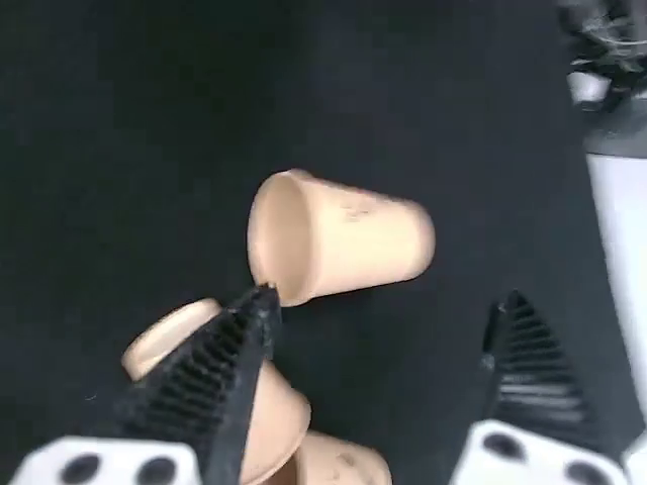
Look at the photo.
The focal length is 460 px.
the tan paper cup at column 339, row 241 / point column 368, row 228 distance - 0.022 metres
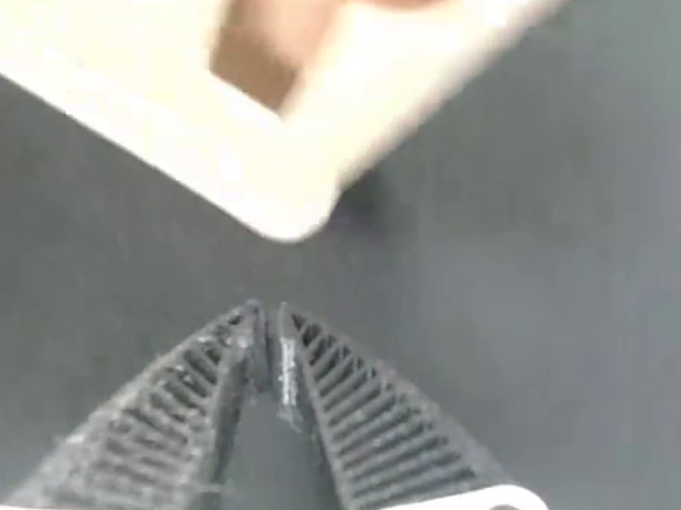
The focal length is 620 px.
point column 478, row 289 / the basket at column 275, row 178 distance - 0.081 metres
